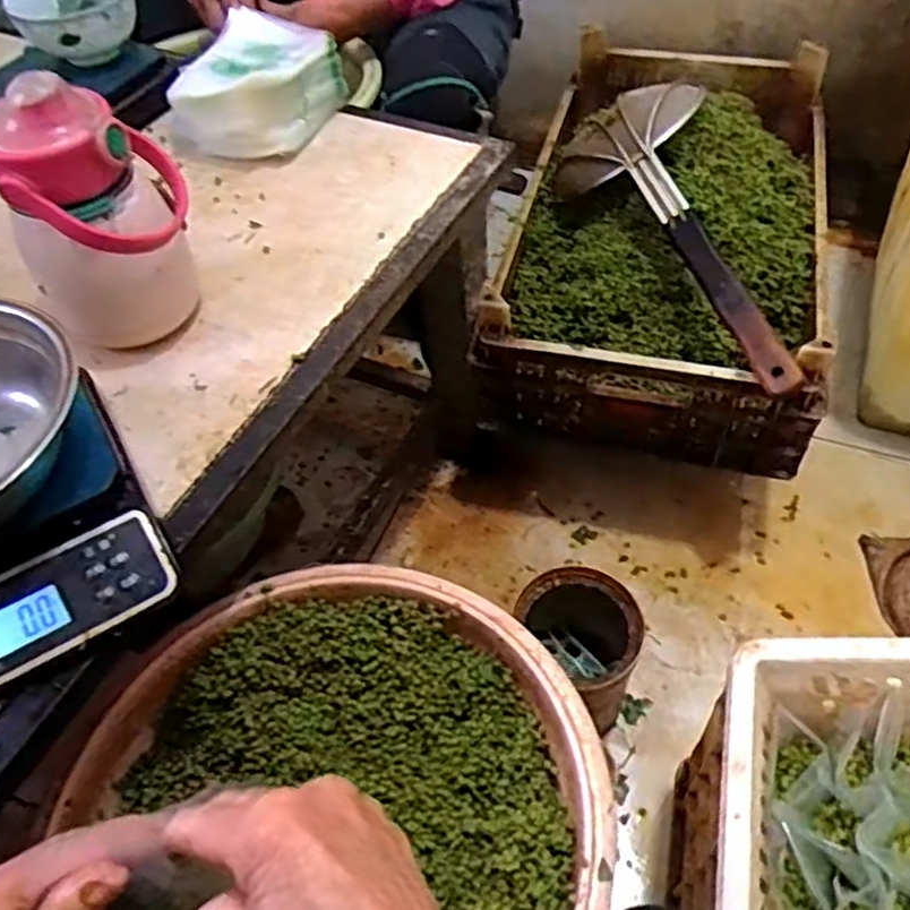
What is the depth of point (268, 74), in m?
0.75
